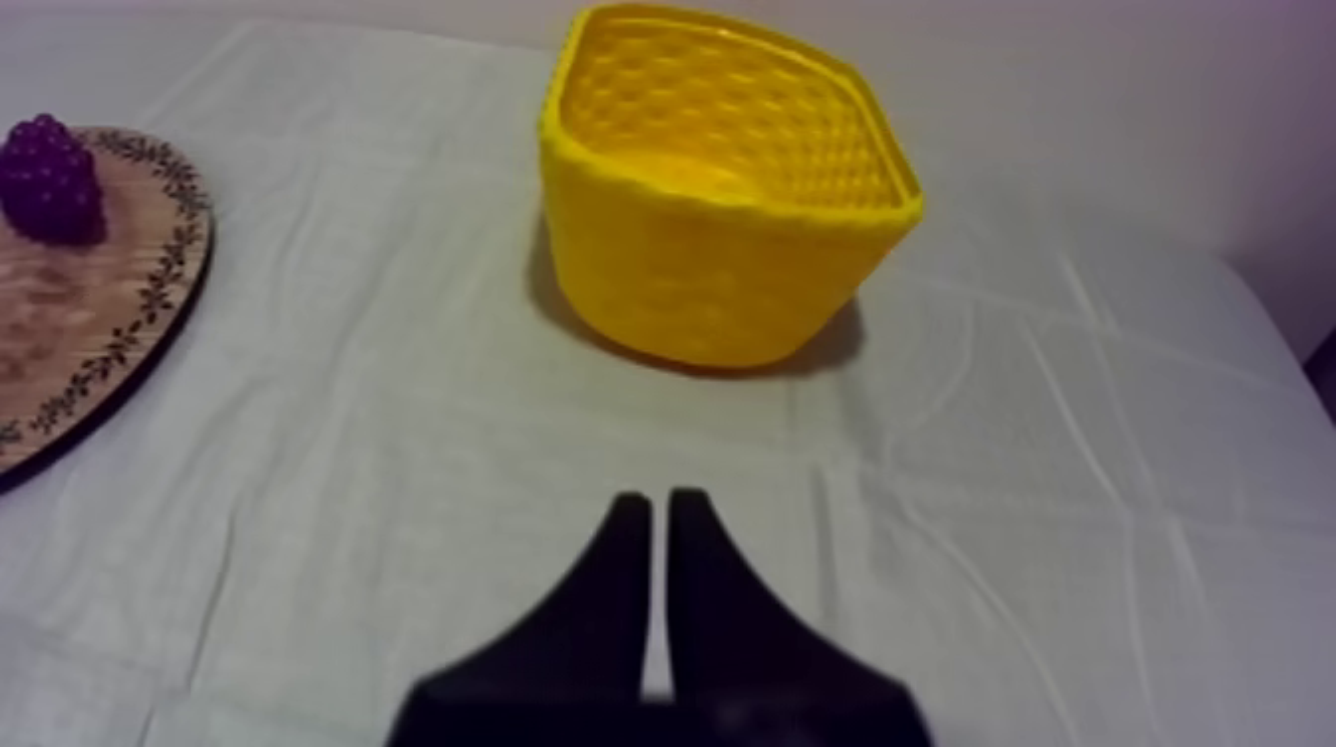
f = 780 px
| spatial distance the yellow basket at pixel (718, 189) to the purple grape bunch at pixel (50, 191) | 40.7 cm |
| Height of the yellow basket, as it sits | 10.6 cm |
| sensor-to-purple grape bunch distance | 30.5 cm |
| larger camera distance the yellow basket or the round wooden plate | the yellow basket |
